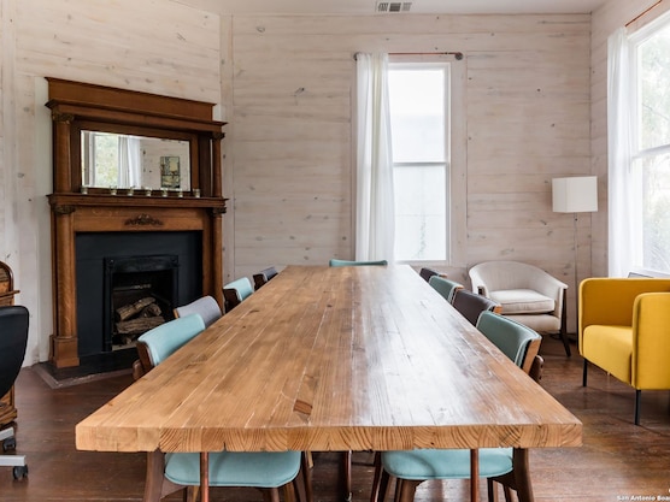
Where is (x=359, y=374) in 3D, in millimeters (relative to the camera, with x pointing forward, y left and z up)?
(1168, -60, -301)

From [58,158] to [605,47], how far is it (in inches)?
202

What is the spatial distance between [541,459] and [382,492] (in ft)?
3.87

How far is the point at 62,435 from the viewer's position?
268cm

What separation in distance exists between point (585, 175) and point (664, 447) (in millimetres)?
3229

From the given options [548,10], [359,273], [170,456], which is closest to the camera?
[170,456]

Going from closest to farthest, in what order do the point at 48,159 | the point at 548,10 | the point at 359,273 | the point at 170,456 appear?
the point at 170,456 < the point at 359,273 < the point at 48,159 < the point at 548,10

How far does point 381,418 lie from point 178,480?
0.75 meters

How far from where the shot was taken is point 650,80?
414cm

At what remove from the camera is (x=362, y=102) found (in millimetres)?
5029

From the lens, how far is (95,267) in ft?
13.9

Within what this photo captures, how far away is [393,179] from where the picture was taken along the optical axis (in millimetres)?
5089

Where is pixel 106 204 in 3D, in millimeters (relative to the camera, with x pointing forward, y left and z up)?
(4092, 1947, 400)

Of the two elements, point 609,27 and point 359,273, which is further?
point 609,27

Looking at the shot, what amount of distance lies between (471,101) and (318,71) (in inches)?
64.8

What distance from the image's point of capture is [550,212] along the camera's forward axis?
510 cm

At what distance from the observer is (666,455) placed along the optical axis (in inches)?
95.1

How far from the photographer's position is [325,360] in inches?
50.7

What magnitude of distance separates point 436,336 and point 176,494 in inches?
57.0

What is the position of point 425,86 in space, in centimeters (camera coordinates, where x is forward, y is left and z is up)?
(515, -97, 176)

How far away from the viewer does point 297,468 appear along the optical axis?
1401mm

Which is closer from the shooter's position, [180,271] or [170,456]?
[170,456]

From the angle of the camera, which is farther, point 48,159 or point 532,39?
point 532,39
